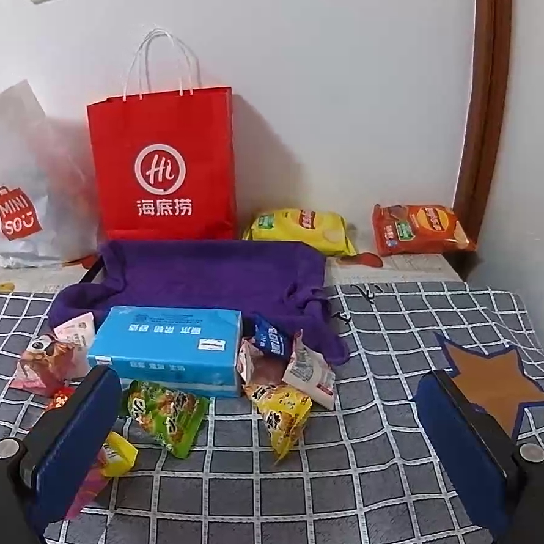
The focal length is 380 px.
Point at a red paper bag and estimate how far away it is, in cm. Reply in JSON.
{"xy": [164, 149], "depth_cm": 55.1}
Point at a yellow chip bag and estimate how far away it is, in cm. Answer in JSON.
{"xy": [320, 229], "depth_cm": 65.1}
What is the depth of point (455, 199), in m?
0.72
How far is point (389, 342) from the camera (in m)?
0.45
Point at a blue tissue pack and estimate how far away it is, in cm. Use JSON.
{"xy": [174, 348], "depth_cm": 35.8}
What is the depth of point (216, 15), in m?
0.52
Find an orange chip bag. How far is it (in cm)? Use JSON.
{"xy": [401, 229], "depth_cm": 65.8}
